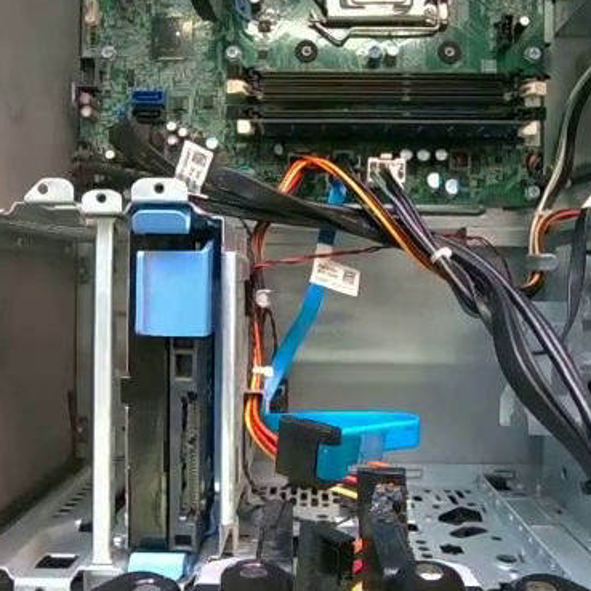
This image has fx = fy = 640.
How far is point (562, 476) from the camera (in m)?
0.309
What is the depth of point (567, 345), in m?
0.259
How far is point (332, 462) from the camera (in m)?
0.146
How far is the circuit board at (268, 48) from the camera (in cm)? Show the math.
Physical size: about 24.2 cm
Opposite edges: (82, 48), (543, 48)
Apparent size = 543 - 82 = 461 px
Depth = focal length * physical size / apparent size = 640 * 24.2 / 461 = 33.6 cm
